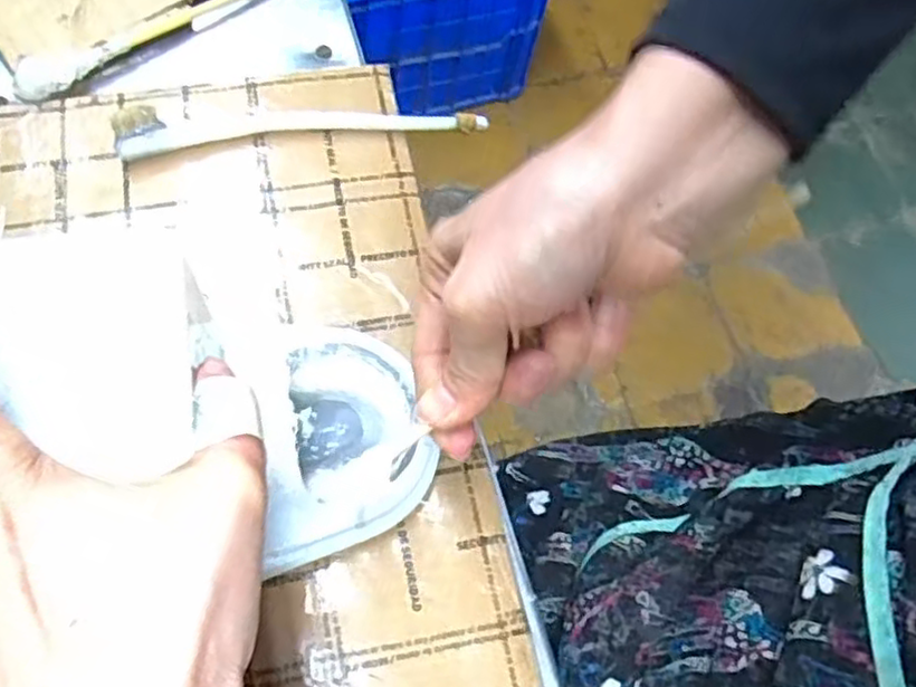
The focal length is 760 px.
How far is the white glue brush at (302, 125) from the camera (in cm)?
35.3
